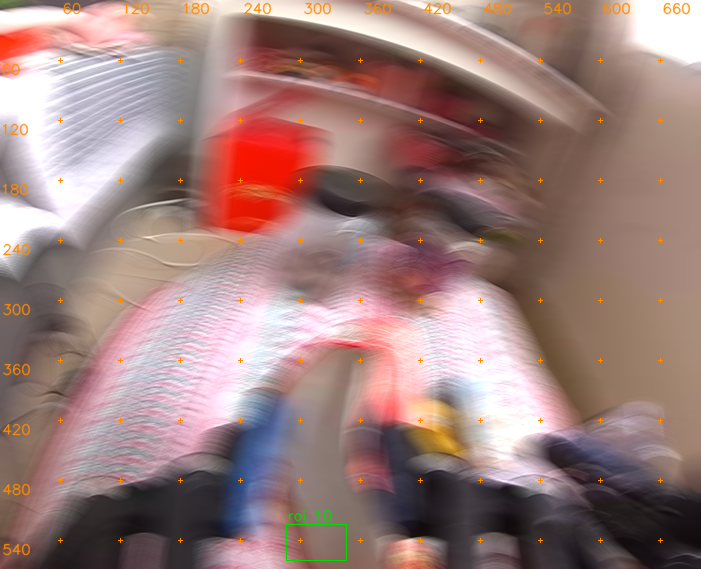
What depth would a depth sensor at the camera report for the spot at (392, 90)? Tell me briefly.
The spot at (392, 90) sits about 37.3 inches away.
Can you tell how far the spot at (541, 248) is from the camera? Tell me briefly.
42.0 inches, roughly.
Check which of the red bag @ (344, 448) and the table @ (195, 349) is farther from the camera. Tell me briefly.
I think the table.
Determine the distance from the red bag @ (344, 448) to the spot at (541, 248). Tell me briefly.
They're about 47.3 inches apart.
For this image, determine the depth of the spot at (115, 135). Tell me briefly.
21.7 inches, roughly.
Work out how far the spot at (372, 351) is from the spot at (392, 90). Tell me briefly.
Roughly 41.6 inches.
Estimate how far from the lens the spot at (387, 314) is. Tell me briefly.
That's 18.6 inches.
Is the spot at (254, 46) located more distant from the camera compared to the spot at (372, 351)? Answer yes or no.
yes
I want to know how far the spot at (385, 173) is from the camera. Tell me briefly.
It's roughly 50.9 inches from the lens.
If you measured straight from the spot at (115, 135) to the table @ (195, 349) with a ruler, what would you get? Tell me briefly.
Straight line: 22.1 inches.
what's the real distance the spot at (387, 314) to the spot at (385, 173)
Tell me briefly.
Approximately 37.6 inches.
